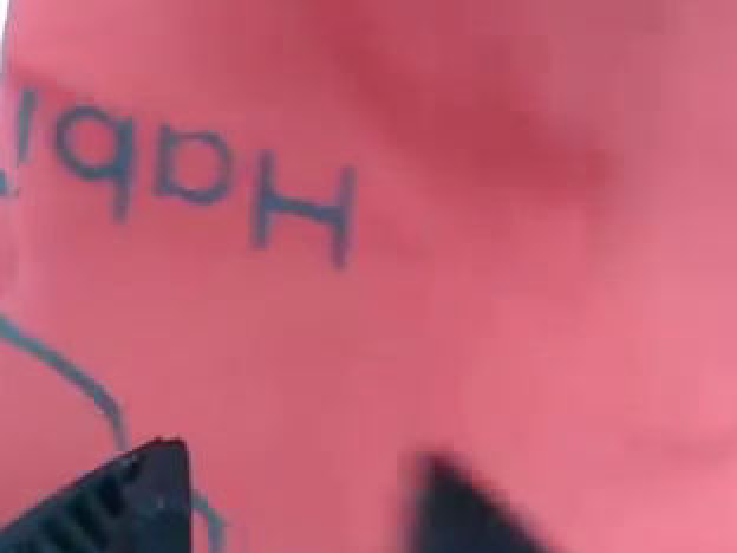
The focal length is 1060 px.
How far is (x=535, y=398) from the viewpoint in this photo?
8.49 inches

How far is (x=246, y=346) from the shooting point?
0.671 ft

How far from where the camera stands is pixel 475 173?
0.205 meters

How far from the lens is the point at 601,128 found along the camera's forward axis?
0.677ft

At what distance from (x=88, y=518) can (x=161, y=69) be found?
0.348ft

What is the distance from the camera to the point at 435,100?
0.678ft

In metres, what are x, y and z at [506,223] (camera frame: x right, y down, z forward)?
(0.026, -0.010, 0.207)

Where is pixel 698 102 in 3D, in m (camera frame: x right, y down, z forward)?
(0.063, -0.033, 0.213)

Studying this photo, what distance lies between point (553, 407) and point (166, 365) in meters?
0.078

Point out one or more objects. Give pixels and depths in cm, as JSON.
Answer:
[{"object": "red shirt", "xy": [435, 86], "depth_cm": 20.7}]

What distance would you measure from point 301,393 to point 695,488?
0.280ft

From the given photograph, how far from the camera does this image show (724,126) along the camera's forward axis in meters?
0.216

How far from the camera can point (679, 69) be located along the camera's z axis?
0.693 feet

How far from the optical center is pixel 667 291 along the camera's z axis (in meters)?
0.215

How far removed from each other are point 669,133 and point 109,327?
11.3 cm
